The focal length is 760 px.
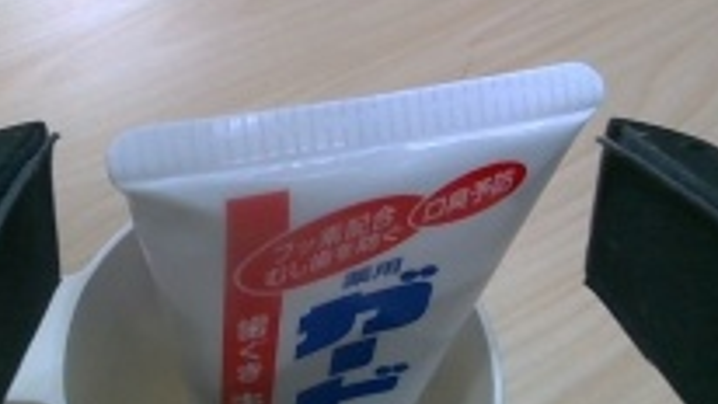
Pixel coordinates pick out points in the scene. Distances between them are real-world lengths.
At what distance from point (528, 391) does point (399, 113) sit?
6.78 inches

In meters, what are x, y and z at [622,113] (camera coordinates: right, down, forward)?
(0.106, -0.037, 0.325)

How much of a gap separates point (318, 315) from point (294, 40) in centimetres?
23.2

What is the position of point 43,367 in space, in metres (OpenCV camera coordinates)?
(-0.051, 0.027, 0.120)

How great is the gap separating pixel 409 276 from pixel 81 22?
250 mm

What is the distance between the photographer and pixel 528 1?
0.362 metres

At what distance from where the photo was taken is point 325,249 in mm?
95

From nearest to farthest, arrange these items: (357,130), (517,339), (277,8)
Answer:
1. (357,130)
2. (517,339)
3. (277,8)

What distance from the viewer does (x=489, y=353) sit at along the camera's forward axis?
143 millimetres

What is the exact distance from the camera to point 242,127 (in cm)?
8.5

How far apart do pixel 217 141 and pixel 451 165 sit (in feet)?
0.095

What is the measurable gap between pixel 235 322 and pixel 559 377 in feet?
0.561

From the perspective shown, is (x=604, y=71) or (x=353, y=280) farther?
(x=604, y=71)

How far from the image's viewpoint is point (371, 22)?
0.335 meters

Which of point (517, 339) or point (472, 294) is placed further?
point (517, 339)

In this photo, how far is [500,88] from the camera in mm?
96

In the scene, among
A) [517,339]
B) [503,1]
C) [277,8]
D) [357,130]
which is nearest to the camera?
[357,130]

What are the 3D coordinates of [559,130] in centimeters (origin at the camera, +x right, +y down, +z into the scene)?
(2.3, -0.9, 9.3)

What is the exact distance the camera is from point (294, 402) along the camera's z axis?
121mm

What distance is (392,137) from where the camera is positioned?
9.1 centimetres

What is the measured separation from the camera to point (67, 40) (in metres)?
0.298

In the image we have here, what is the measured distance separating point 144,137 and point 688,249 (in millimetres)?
59

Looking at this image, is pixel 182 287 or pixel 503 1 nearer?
pixel 182 287
